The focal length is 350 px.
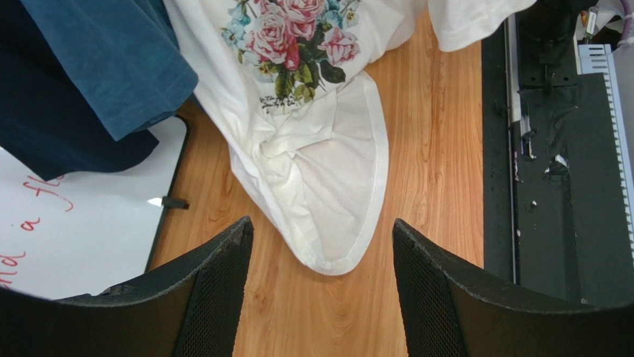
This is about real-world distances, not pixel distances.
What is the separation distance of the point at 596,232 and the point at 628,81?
21.6cm

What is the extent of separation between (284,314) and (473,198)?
0.934ft

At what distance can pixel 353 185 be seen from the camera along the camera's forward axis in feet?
1.526

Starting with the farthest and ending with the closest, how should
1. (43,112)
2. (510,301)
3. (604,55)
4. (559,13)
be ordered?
1. (604,55)
2. (559,13)
3. (43,112)
4. (510,301)

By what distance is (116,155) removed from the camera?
0.424 meters

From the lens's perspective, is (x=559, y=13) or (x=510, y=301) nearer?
(x=510, y=301)

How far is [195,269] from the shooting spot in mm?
90

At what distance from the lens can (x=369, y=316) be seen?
1.366 ft

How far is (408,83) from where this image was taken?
0.520 m

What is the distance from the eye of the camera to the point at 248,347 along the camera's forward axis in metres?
0.434

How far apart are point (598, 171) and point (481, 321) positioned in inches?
18.57

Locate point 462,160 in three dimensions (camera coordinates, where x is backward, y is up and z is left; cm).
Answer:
(-46.1, 2.4, -19.5)

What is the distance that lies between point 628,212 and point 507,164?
0.139 metres

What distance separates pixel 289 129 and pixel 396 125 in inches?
6.04

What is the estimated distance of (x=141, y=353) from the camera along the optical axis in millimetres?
60

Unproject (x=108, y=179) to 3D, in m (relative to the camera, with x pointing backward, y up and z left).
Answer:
(-0.482, -0.002, 0.288)

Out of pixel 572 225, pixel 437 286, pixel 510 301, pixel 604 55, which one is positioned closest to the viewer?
pixel 510 301

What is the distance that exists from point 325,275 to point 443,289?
37.4cm

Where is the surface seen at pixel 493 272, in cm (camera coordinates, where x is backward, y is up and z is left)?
(-40.7, -11.3, -21.2)

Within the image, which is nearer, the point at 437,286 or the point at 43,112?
the point at 437,286

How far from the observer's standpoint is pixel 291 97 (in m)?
0.471

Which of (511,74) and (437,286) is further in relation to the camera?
(511,74)

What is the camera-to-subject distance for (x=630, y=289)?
365 mm
